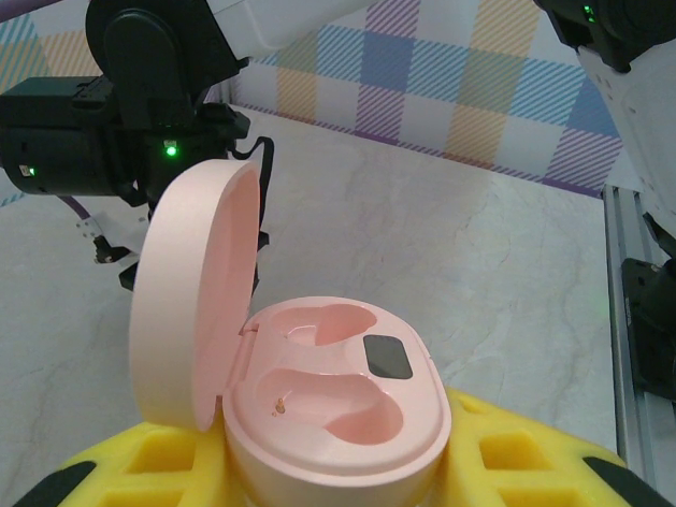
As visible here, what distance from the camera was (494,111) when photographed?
694 millimetres

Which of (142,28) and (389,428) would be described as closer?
(389,428)

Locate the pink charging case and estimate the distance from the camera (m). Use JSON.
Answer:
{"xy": [350, 428], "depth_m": 0.071}

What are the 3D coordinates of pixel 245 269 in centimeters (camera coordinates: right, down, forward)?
(-2.2, 0.4, 9.8)

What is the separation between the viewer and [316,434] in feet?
0.20

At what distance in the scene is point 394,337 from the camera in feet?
0.30

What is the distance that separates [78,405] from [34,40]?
48.1 cm

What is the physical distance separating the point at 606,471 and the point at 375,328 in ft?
0.16

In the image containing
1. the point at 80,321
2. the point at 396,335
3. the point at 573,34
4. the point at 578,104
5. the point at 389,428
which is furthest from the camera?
the point at 578,104

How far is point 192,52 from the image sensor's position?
0.684ft

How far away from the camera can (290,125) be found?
2.558 feet

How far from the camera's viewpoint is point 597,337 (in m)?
0.42

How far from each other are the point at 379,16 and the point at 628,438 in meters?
0.67

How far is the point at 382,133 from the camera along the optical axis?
0.80 m

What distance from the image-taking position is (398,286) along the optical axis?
459mm

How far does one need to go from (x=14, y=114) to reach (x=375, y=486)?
11.17 inches

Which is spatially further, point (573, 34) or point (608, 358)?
point (608, 358)

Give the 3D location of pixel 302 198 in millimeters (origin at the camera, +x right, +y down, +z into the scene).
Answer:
(-49, -76, 584)
